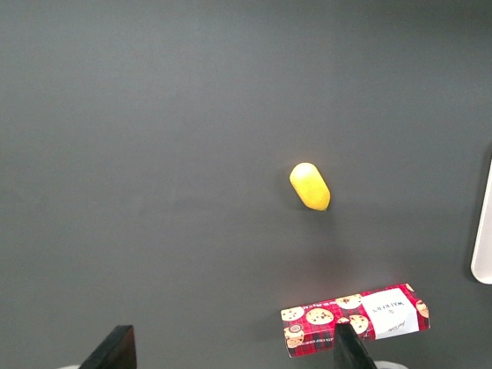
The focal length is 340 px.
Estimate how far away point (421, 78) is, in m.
0.538
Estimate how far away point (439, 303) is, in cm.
62.7
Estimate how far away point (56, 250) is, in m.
0.612
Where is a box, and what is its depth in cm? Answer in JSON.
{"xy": [390, 312], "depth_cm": 55.3}
